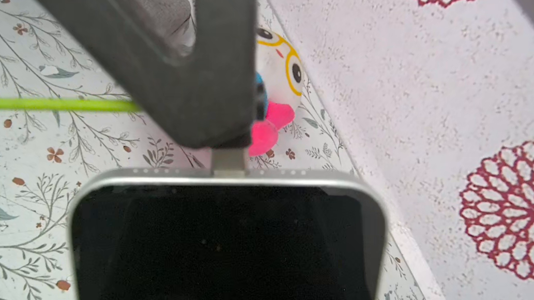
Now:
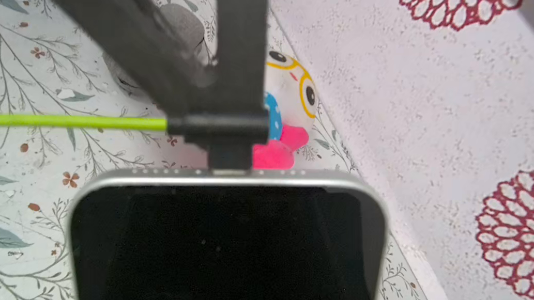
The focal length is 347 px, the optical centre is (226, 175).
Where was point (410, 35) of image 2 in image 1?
[398, 12]
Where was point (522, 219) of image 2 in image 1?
[504, 194]
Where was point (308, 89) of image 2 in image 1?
[295, 66]
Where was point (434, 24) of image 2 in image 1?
[422, 0]
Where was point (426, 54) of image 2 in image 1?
[414, 31]
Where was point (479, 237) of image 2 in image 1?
[462, 213]
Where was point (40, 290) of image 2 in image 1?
[25, 261]
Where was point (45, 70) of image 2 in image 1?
[28, 46]
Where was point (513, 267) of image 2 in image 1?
[494, 241]
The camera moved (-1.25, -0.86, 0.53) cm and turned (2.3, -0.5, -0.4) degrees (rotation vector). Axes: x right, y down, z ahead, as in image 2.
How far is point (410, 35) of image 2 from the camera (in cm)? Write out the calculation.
Match in image 1: (398, 12)
Lens distortion: small, but non-square pixels can throw off triangulation
Depth ≈ 53.6 cm
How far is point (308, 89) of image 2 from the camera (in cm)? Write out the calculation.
Match in image 1: (295, 66)
Lens distortion: small, but non-square pixels can throw off triangulation
Depth ≈ 43.4 cm
